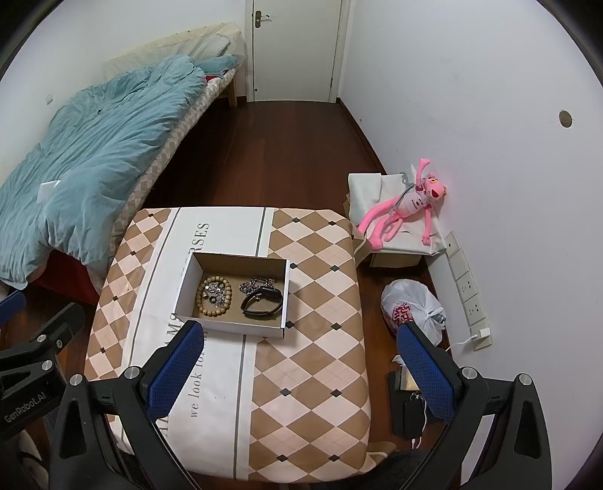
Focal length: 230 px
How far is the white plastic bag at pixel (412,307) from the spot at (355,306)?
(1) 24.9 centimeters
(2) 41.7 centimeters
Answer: 2
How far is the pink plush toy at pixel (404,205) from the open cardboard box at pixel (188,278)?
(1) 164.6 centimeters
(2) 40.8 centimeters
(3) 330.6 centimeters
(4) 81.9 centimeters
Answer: 4
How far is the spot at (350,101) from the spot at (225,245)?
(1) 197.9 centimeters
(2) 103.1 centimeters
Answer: 1
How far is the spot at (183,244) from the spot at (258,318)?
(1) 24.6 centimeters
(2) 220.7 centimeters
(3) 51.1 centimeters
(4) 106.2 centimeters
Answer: 1
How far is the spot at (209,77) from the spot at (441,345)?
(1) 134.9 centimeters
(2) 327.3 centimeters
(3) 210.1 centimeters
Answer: 3
